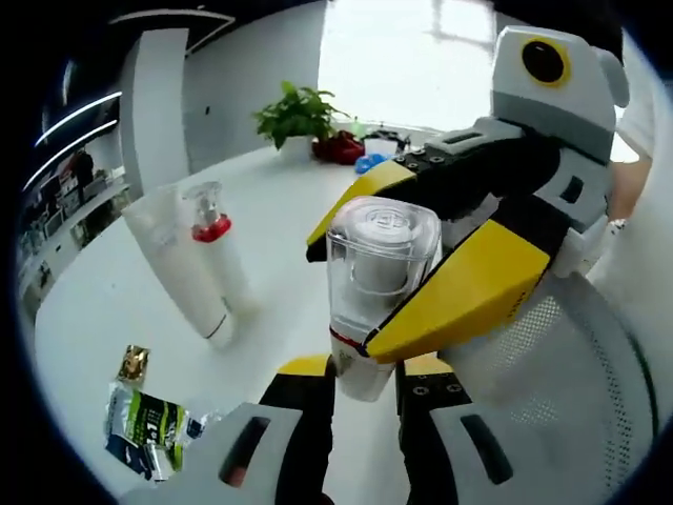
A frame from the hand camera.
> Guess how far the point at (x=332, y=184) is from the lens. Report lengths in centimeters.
65 cm.
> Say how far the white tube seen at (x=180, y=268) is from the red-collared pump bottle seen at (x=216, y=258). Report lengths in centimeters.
4 cm.
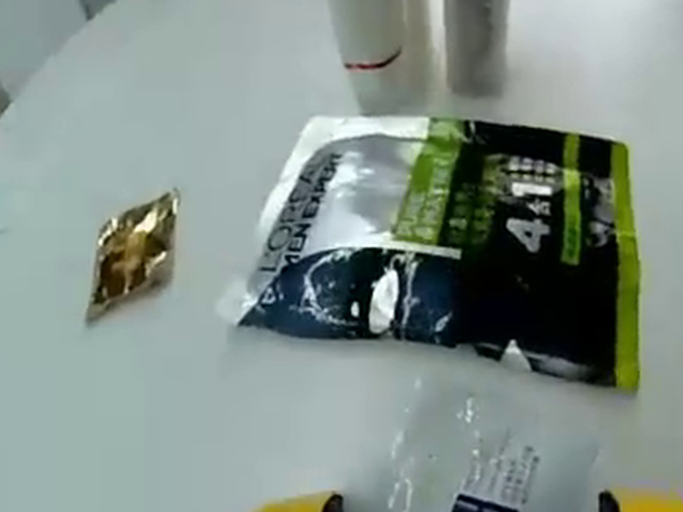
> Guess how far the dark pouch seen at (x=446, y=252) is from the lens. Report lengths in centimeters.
15 cm.
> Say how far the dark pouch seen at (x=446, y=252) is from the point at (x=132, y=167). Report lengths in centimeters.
22 cm.
